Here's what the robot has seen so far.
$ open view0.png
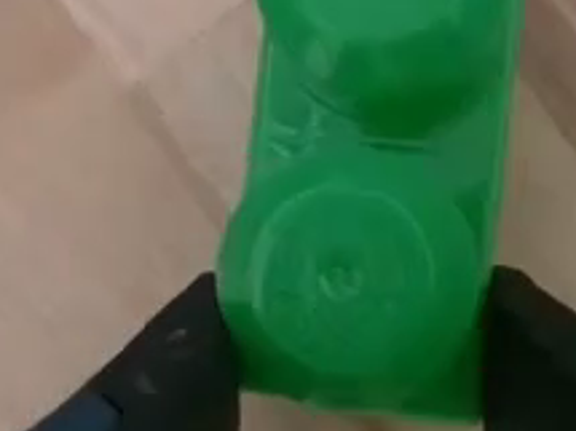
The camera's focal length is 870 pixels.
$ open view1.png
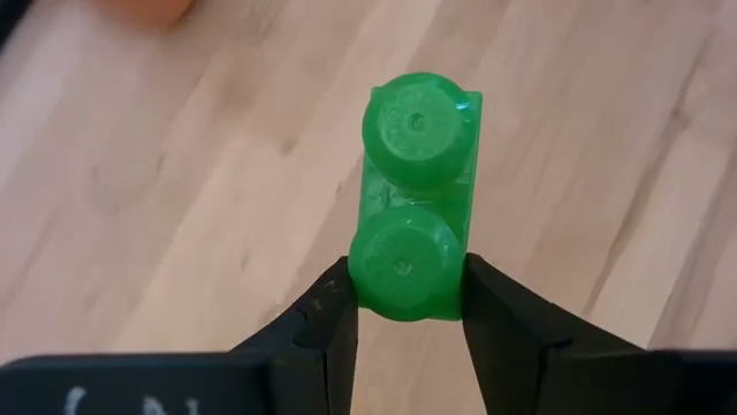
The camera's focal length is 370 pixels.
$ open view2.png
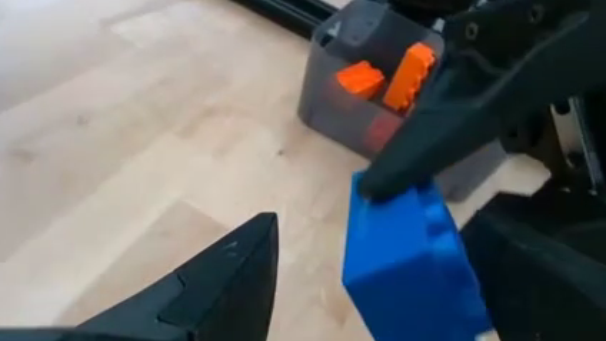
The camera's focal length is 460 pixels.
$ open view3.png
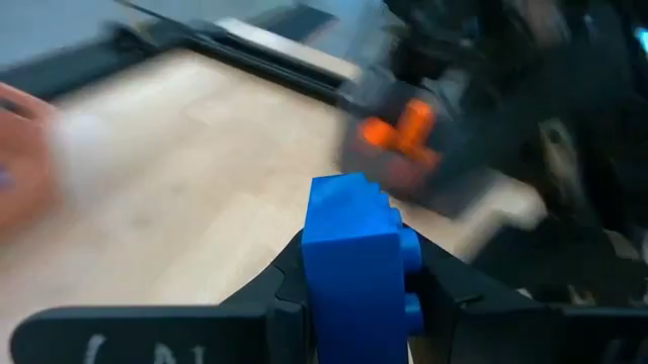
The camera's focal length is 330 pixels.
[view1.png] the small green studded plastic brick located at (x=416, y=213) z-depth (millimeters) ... 91
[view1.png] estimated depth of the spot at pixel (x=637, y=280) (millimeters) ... 256
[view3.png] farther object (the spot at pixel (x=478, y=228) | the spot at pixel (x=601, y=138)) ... spot at pixel (x=478, y=228)
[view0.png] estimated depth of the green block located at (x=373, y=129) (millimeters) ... 98
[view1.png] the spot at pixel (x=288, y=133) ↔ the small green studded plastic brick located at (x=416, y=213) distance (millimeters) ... 212
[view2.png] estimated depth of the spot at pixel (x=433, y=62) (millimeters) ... 444
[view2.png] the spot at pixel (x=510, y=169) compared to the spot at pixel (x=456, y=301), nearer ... spot at pixel (x=456, y=301)
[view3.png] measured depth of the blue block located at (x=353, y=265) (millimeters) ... 68
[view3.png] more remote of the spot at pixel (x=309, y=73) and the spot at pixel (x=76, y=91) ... spot at pixel (x=309, y=73)
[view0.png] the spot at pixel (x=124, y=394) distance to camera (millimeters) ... 75
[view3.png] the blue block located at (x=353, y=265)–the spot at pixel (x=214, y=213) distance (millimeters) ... 279
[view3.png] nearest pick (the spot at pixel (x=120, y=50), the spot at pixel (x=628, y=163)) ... spot at pixel (x=628, y=163)
